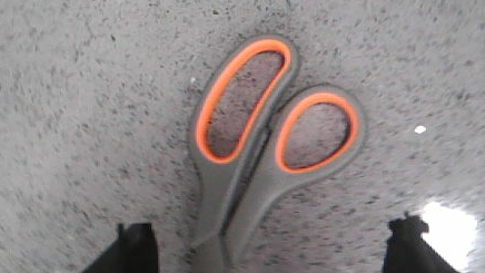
Quick one: fingertip distance to the scissors at column 234, row 206?
(A) 382 millimetres (B) 231 millimetres (C) 140 millimetres
(C) 140 millimetres
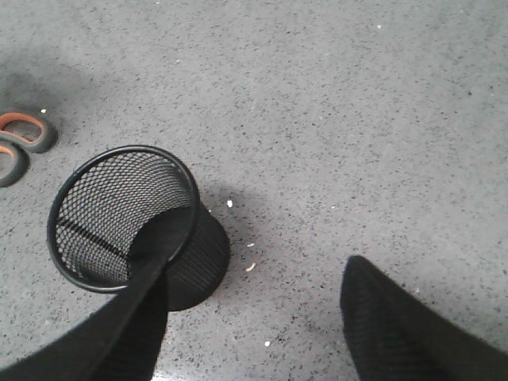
Quick one: fingertip distance to the scissors at column 11, row 140?
(A) 357 millimetres (B) 177 millimetres
(A) 357 millimetres
